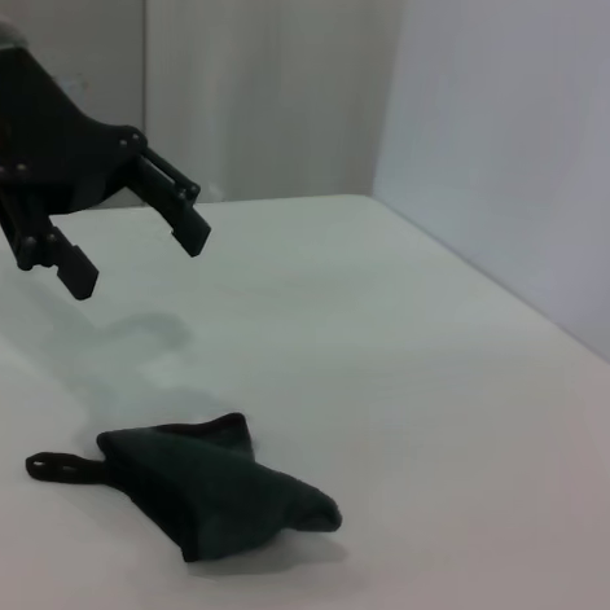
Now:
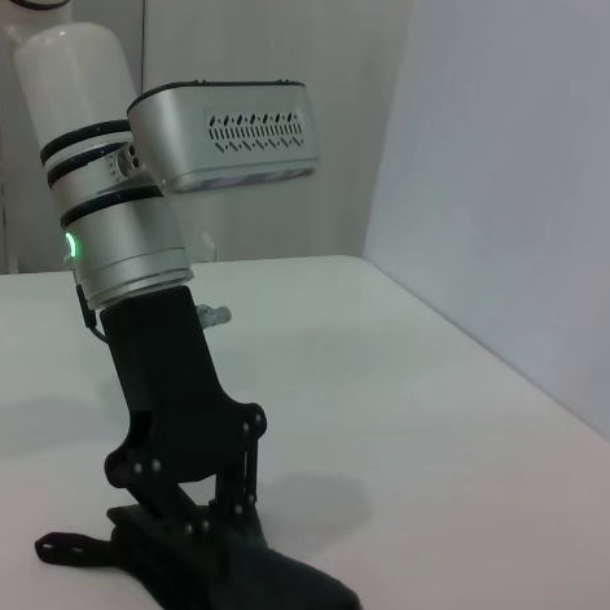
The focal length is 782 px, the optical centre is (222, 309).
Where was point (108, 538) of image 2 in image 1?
[97, 460]
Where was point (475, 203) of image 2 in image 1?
[480, 137]
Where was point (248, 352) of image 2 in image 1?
[245, 286]
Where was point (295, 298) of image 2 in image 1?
[296, 235]
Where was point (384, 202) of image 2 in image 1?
[388, 139]
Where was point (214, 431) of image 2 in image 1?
moved
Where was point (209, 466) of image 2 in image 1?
moved
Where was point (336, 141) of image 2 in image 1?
[343, 81]
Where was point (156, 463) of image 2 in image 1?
moved
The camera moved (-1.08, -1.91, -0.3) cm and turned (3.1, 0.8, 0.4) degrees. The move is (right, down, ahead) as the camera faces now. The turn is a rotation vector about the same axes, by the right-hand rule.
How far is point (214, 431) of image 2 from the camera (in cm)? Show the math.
Match in image 1: it moved, so can't triangulate
Estimated depth ≈ 36.3 cm
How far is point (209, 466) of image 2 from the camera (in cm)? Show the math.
Match in image 1: it moved, so can't triangulate
Estimated depth ≈ 36.1 cm
